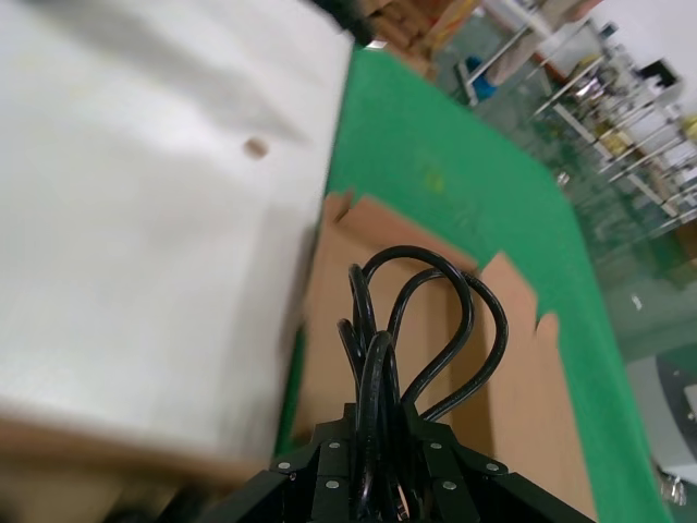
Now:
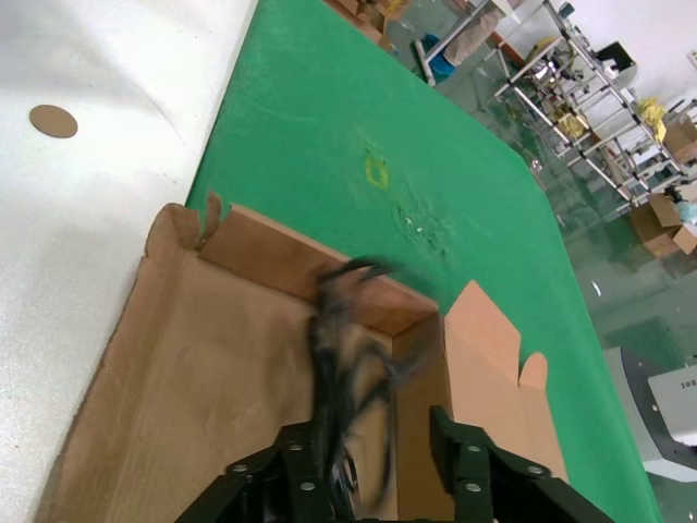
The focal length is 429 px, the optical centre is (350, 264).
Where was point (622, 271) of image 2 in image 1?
[667, 289]
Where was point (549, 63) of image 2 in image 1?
[592, 80]
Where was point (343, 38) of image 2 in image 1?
[408, 82]
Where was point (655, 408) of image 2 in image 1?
[690, 416]
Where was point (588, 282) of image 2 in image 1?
[627, 295]
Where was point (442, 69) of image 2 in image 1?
[484, 89]
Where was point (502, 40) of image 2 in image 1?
[545, 59]
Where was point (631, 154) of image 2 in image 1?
[679, 169]
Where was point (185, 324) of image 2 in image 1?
[332, 261]
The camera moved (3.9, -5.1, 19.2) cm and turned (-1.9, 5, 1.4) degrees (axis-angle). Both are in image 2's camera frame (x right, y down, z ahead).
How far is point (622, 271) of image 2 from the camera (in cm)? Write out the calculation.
Match in image 1: (667, 289)
Lens distortion: small
Without the rotation = (667, 289) rotated by (1.9, -5, -1.4) degrees = (613, 267)
Shift in x = 613 − 622 = -9 px, too small to triangulate
Depth ≈ 349.7 cm
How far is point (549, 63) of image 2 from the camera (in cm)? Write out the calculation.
Match in image 1: (592, 80)
Lens distortion: small
Without the rotation = (592, 80) rotated by (1.9, -5, -1.4) degrees = (543, 66)
Shift in x = 543 − 549 = -6 px, too small to triangulate
Depth ≈ 393.0 cm
